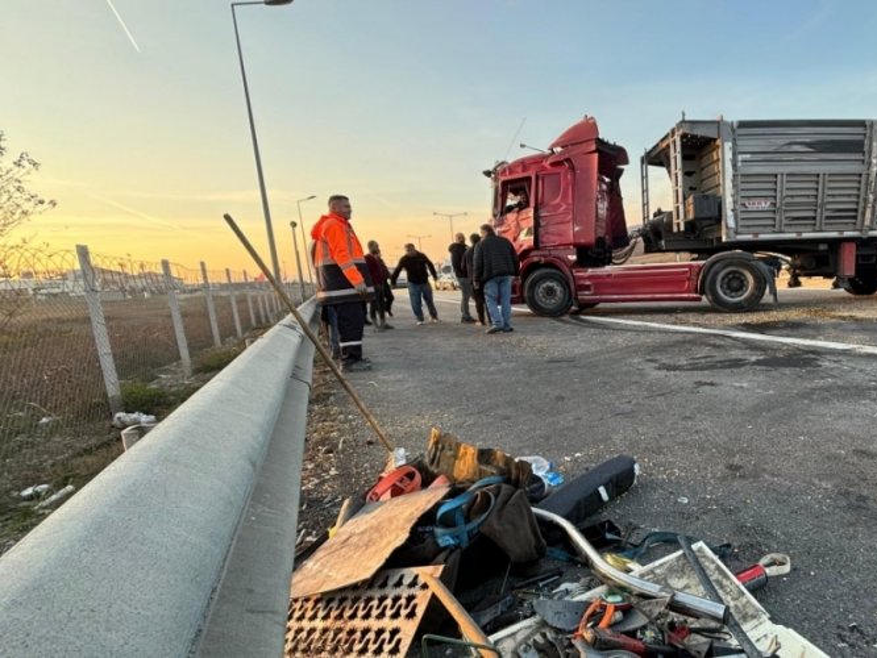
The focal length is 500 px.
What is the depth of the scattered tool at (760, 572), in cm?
166.3
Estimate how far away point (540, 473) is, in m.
2.492
